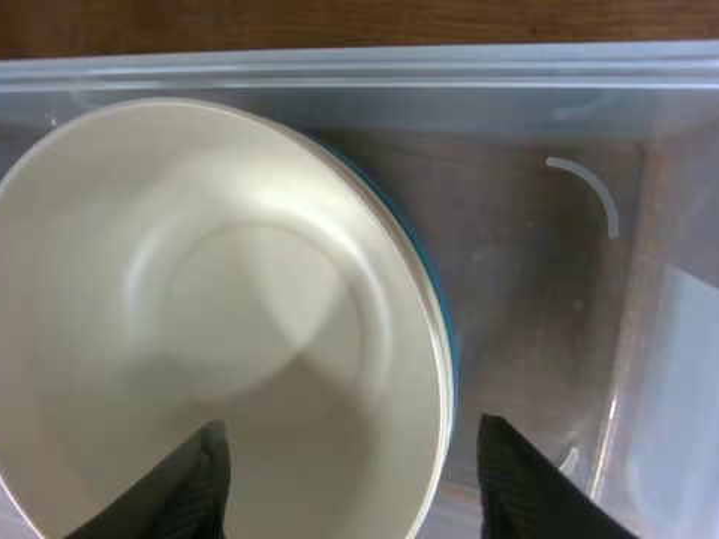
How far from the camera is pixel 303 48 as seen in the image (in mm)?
214

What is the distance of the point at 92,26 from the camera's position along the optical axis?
24.5 cm

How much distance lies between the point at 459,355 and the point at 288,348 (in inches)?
3.02

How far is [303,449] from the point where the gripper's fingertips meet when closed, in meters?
0.121

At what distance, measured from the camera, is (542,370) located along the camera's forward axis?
0.209 metres

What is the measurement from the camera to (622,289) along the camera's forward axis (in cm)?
19.3

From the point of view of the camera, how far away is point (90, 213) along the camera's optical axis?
0.183m

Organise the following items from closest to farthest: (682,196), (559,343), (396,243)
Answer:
(396,243), (682,196), (559,343)

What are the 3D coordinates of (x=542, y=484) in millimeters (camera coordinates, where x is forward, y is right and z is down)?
(68, 25, 30)

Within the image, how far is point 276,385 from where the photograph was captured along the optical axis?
22.3 cm

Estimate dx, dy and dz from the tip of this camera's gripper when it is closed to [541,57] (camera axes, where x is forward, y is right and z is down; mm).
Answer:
(20, 47, -84)

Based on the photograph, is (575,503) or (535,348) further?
(535,348)

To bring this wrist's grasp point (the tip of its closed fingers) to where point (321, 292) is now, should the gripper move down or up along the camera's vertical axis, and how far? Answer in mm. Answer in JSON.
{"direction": "up", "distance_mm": 24}

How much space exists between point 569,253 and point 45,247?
204 millimetres

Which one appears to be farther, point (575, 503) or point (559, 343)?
point (559, 343)

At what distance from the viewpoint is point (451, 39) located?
19.4 centimetres

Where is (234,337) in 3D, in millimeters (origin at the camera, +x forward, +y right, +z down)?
(227, -59, 32)

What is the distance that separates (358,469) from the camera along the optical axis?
185mm

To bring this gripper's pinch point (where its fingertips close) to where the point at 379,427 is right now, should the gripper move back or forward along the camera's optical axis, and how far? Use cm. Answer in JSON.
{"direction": "forward", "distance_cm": 9.4}

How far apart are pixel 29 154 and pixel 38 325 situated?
0.073 metres

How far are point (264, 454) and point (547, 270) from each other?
143 millimetres

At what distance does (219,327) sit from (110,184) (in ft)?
0.271

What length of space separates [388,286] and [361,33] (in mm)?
107

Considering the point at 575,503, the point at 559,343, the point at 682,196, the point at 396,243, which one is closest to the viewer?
the point at 575,503

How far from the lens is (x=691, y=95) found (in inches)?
6.85

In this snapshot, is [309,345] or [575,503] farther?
[309,345]

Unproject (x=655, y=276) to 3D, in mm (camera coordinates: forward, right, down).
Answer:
(189, 113, 3)
